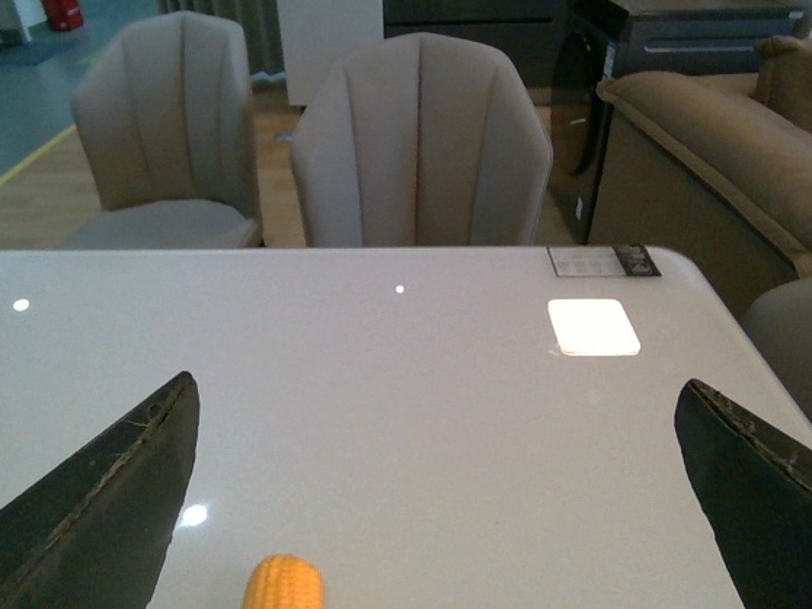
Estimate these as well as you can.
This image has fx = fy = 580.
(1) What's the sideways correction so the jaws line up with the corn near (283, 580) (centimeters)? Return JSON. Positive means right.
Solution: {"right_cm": -7}
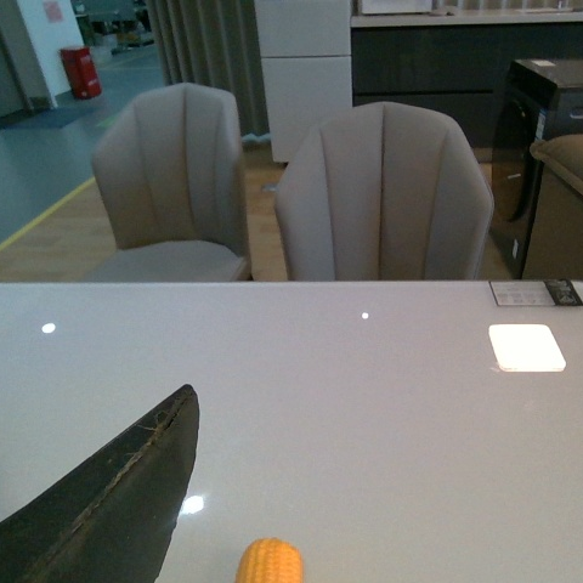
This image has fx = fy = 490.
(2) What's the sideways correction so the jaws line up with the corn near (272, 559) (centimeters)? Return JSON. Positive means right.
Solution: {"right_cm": -7}
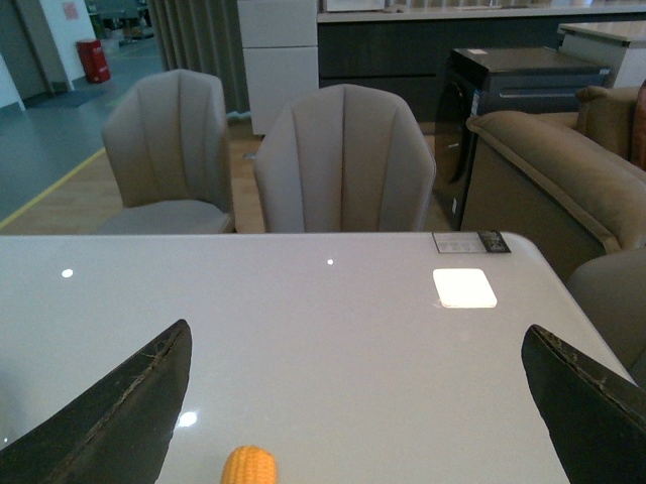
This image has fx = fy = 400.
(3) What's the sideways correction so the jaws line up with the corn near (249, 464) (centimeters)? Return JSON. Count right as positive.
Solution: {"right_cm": -7}
